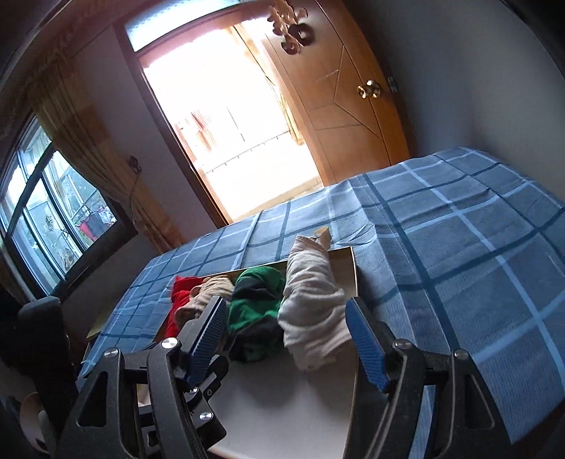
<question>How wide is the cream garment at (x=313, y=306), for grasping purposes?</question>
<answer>Approx. 62 millimeters</answer>
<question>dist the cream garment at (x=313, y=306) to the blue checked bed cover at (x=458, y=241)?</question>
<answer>Approx. 213 millimeters</answer>
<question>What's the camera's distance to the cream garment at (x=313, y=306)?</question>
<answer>Approx. 185 millimeters</answer>
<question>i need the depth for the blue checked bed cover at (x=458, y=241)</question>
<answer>Approx. 218 millimeters</answer>
